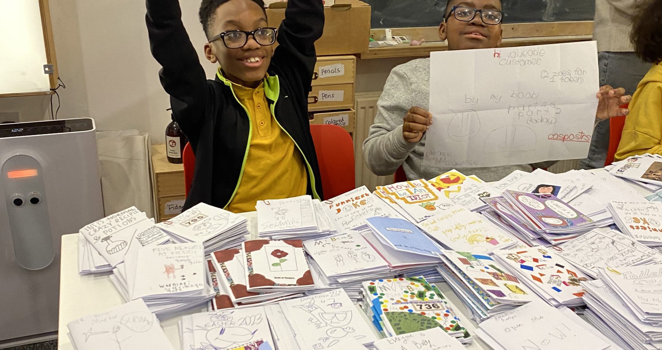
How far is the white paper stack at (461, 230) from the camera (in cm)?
125.9
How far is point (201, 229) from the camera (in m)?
1.221
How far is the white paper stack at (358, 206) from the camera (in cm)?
137.2
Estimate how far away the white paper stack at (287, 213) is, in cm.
126.5
